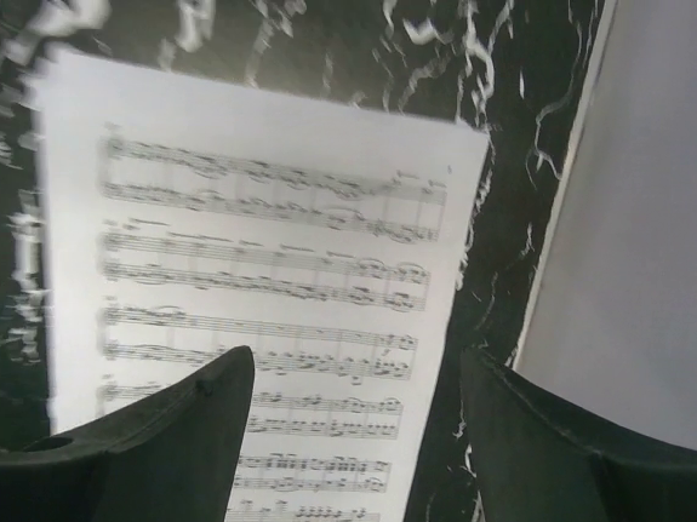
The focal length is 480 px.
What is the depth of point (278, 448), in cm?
29.3
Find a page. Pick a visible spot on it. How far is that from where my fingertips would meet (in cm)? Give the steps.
Where the fingertips would meet: pixel (355, 358), depth ≈ 14.9 cm
Page: pixel (223, 217), depth ≈ 24.7 cm
Ahead = object depth − fingertip depth = 24.7 − 14.9 = 9.8 cm
Right of the fingertips ≈ -7.0 cm
Down from the fingertips ≈ -6.0 cm
Distance = √(ahead² + right² + down²) = √(9.8² + (-7.0)² + (-6.0)²) = 13.5 cm
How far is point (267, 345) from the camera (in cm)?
27.2
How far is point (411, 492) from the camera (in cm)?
32.0
